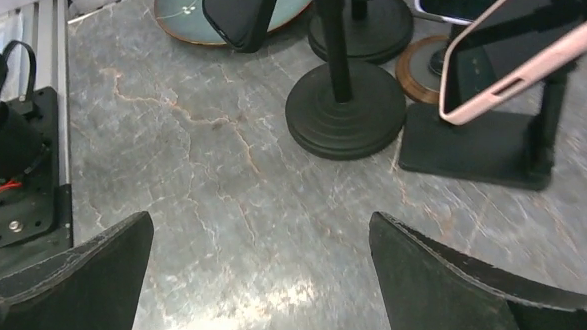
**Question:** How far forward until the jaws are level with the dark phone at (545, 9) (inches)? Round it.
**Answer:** roughly 5 in

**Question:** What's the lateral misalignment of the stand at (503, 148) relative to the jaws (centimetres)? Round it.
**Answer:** right: 20 cm

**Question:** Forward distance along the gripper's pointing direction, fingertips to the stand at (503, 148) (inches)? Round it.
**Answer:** roughly 5 in

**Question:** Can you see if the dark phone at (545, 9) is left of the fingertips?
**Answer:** no

